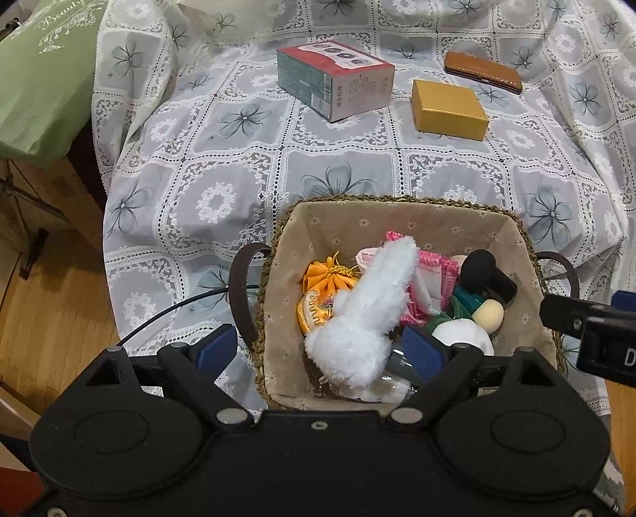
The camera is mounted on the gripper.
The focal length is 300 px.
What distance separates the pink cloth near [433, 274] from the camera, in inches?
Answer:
8.8 inches
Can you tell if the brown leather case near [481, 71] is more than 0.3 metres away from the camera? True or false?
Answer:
true
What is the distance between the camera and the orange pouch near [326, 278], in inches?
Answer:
10.0 inches
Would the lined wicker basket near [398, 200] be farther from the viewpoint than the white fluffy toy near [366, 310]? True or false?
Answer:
true
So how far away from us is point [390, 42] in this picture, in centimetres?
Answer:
43.4 centimetres
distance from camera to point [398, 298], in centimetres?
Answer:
18.7 centimetres
